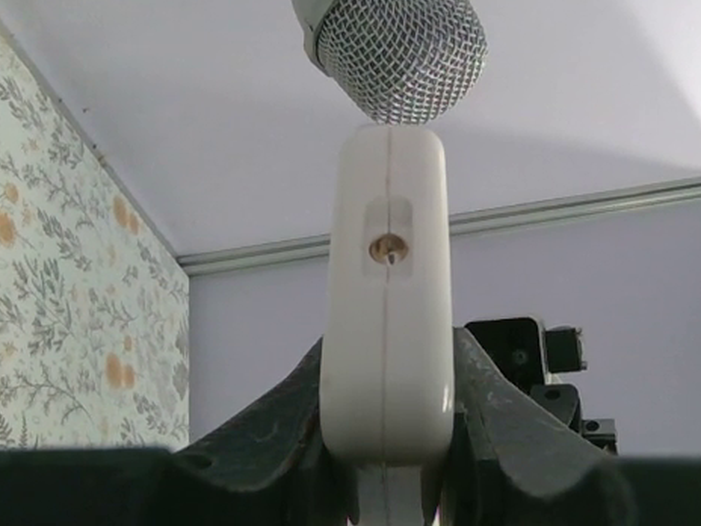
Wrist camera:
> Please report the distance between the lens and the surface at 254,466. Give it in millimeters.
74 mm
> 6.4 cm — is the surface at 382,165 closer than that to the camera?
no
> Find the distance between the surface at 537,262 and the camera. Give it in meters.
1.021 m
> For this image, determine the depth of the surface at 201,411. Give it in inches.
38.8 in
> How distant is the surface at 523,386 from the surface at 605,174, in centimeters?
77.0 cm
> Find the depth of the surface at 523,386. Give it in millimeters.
323 mm
